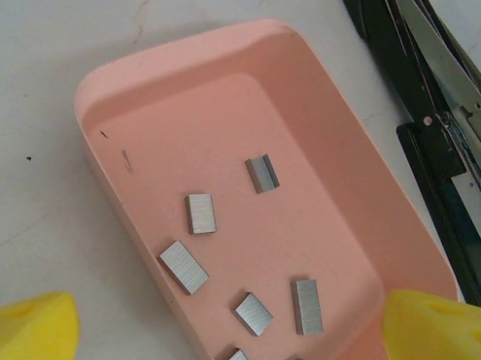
**Question:** The long black stapler at (442,159) sits on which side of the fingers, left or right?
**Answer:** right

**Question:** camera to the long black stapler at (442,159) distance pls
(in centimetres)
**Answer:** 25.7

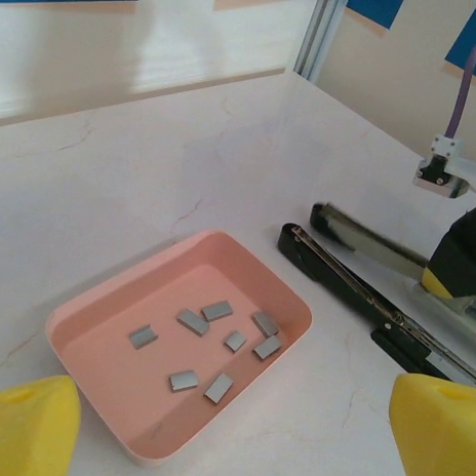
**Question:** The shallow pink plastic tray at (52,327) sits on which side of the fingers, left or right?
**Answer:** left

**Question:** camera to the shallow pink plastic tray distance pls
(in centimetres)
**Answer:** 28.8

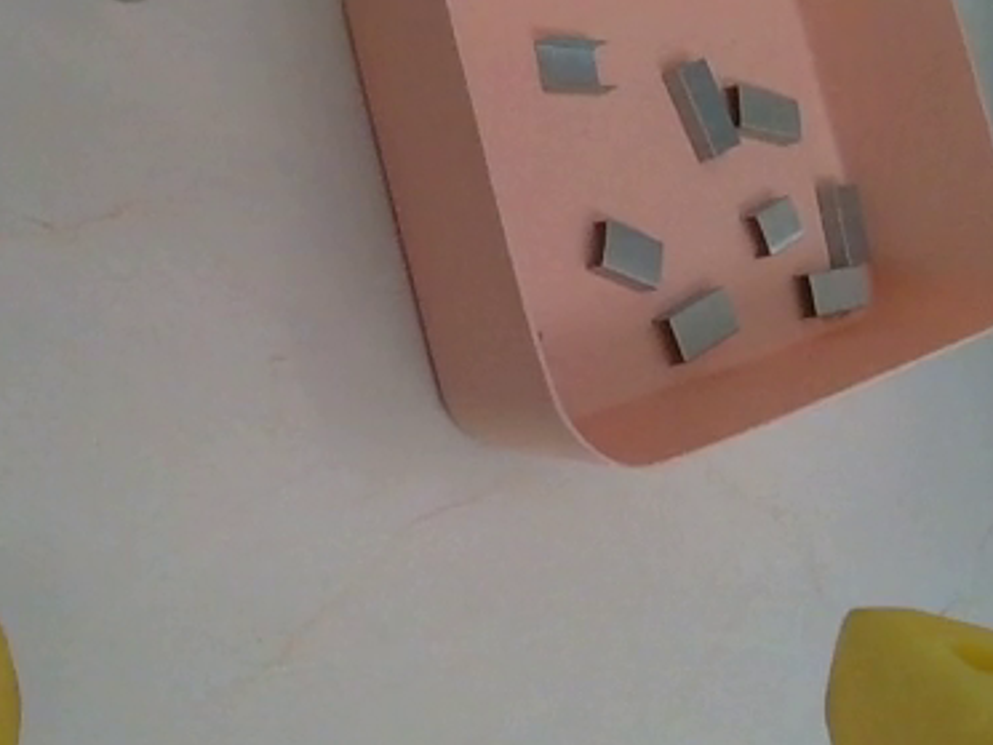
**Question:** The shallow pink tray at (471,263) sits on which side of the fingers, left or right?
**Answer:** right

**Question:** camera to the shallow pink tray distance pls
(in centimetres)
**Answer:** 20.1

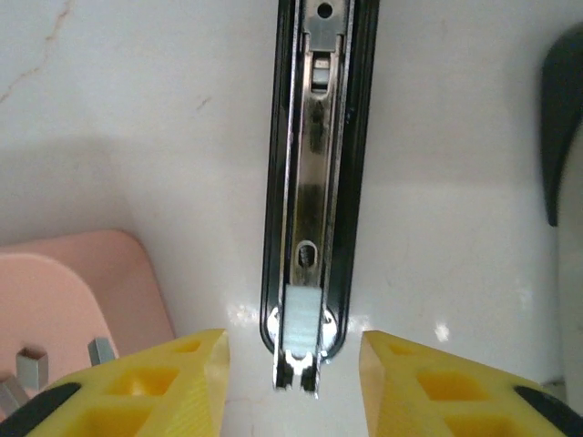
**Question:** camera to the pale staple strip at (301,314) distance pls
(in centimetres)
**Answer:** 11.8

